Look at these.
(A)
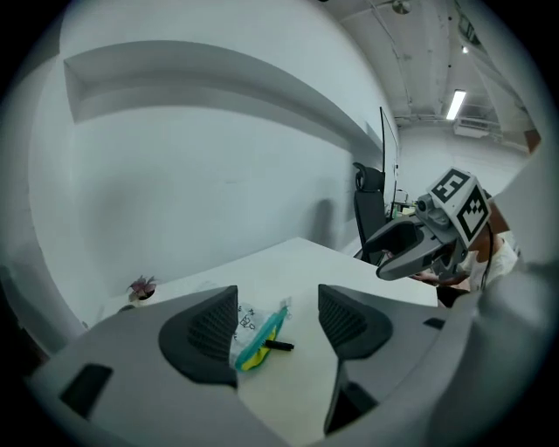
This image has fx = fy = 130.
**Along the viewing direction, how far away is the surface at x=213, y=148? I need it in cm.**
41.5

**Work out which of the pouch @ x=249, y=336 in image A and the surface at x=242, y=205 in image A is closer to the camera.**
pouch @ x=249, y=336 in image A

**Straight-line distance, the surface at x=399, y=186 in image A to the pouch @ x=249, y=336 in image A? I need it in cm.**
432.8

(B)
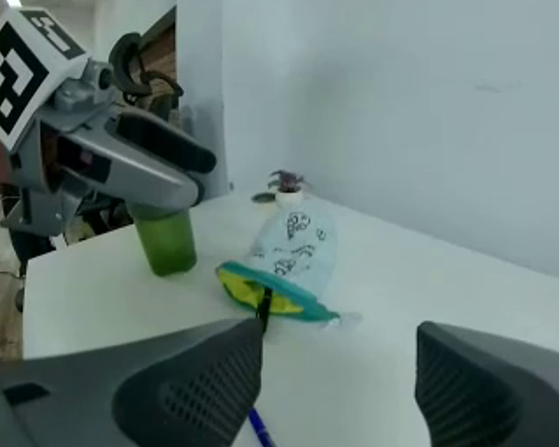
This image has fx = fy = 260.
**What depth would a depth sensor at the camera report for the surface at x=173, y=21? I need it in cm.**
121.2

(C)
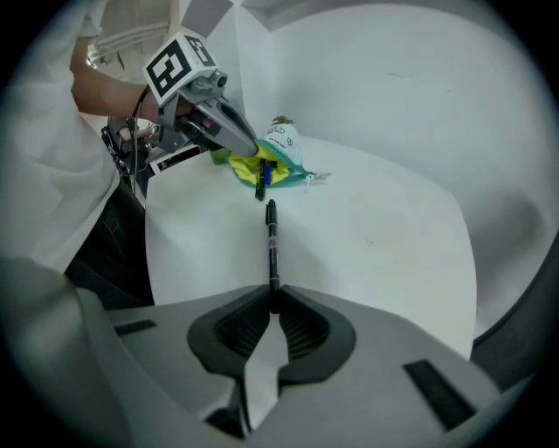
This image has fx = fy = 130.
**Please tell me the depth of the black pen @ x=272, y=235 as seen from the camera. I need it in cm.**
14.6

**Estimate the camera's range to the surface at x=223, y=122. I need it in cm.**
13.6

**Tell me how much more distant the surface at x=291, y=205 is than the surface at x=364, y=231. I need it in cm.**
4.2

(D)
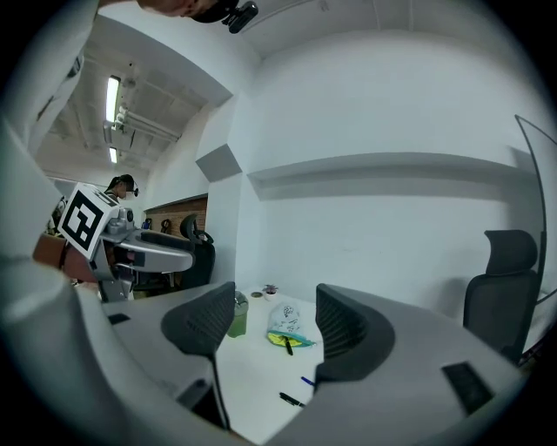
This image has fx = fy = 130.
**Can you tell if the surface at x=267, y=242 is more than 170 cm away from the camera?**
no

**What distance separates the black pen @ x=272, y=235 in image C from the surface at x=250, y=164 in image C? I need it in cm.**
14.2

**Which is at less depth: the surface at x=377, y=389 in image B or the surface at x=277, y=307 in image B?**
surface at x=377, y=389 in image B

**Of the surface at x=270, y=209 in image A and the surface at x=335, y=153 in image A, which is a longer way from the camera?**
surface at x=335, y=153 in image A

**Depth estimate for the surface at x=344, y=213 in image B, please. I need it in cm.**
58.0

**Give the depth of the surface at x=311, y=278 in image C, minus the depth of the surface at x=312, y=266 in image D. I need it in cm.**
-60.1

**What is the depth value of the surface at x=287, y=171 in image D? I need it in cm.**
76.1

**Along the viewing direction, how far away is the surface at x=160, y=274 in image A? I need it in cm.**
36.6

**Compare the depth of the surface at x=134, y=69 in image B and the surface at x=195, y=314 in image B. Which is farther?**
surface at x=134, y=69 in image B

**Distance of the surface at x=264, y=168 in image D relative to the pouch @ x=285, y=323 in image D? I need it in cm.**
77.0

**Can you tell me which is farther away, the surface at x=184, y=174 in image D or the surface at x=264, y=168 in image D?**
surface at x=184, y=174 in image D

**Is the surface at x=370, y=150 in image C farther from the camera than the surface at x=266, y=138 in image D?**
no

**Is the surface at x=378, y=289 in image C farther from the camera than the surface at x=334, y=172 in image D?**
no

